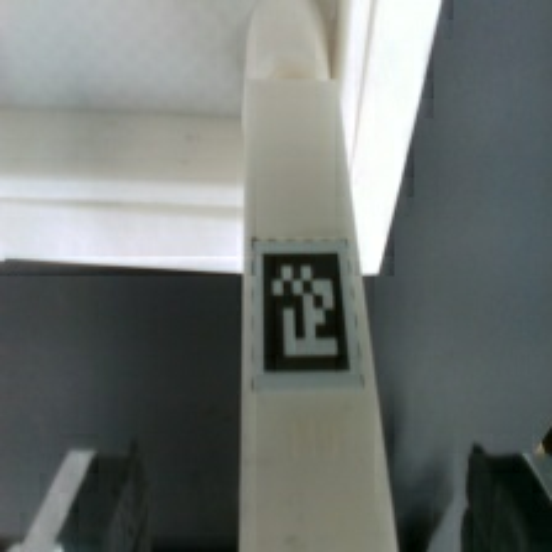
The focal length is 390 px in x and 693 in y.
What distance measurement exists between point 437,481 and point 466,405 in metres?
0.076

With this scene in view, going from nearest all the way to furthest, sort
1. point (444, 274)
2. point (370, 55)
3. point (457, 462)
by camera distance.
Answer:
point (370, 55) < point (444, 274) < point (457, 462)

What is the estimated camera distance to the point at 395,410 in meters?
0.294

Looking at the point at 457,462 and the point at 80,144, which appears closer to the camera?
the point at 80,144

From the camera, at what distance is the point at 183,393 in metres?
0.281

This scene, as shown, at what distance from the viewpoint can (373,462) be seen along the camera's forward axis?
85mm

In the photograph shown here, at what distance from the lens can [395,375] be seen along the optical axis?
0.273 meters

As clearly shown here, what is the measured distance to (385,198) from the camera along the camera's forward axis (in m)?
0.161

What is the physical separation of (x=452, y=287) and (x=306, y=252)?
15.7 cm

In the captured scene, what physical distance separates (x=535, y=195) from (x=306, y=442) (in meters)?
0.175

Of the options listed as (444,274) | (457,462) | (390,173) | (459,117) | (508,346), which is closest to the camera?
(390,173)

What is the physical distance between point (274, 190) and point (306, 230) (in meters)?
0.012

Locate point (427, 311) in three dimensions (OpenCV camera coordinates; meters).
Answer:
(0.091, 0.014, 0.241)

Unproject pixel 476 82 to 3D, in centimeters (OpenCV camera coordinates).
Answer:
(8.6, -4.6, 17.1)

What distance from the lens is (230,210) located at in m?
0.164

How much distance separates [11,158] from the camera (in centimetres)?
15.9

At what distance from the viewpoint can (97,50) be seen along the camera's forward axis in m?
0.160

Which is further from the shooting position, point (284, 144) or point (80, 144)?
point (80, 144)

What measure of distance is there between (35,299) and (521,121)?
0.267 m

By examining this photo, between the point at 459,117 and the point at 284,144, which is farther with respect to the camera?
the point at 459,117

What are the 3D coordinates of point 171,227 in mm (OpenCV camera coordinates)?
(-47, -11, 167)

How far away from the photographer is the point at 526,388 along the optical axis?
0.281 m

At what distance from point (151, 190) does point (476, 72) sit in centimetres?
14.1
